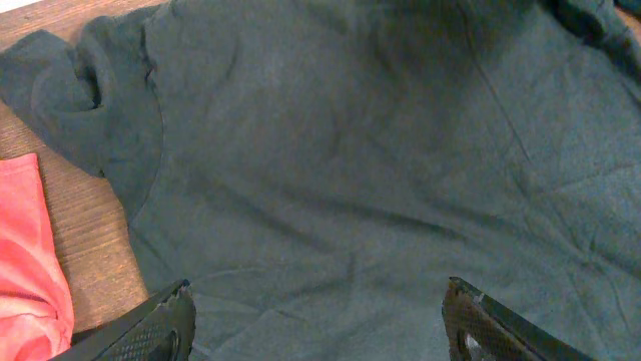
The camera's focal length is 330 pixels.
If this photo were printed mirror-reversed across a two-page spread, which page would the red cloth at (36,310) be on, right or left?
=> right
To retreat from the red cloth at (36,310), should a gripper at the image's centre head right or left in the picture?
=> right
